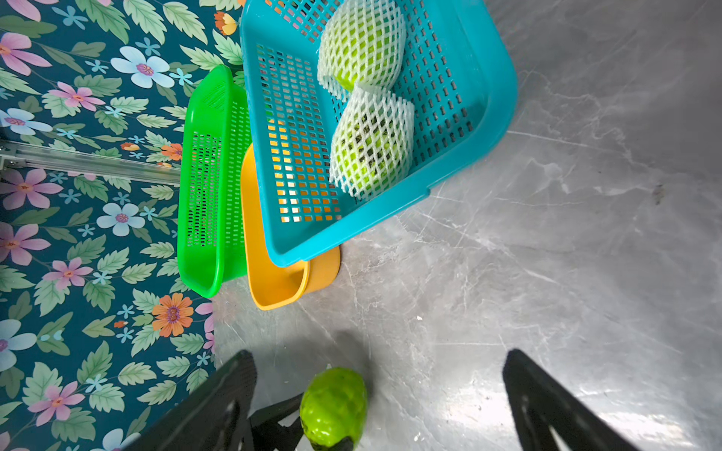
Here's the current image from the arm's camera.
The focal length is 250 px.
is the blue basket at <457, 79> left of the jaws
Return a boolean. False
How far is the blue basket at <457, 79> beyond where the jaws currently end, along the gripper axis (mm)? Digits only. 218
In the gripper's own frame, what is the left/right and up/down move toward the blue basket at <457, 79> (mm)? 81 to the right, then 92 up
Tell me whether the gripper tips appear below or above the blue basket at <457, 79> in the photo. Below
